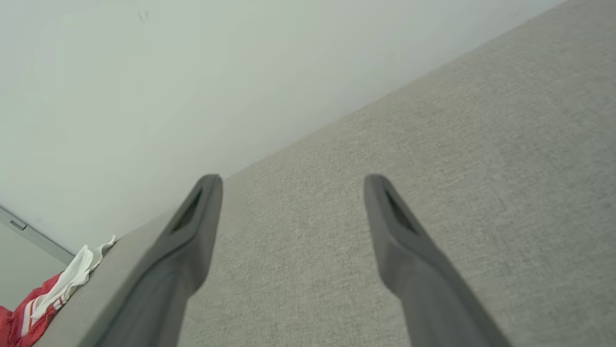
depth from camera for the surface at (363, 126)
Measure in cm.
40.0 cm.
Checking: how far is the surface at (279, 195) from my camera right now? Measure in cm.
38.4 cm.
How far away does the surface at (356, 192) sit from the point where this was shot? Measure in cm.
31.3 cm.
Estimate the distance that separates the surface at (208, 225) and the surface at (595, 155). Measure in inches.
9.2 in.
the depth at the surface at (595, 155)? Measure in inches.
8.5 in.
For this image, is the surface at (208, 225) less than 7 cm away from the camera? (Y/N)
N.
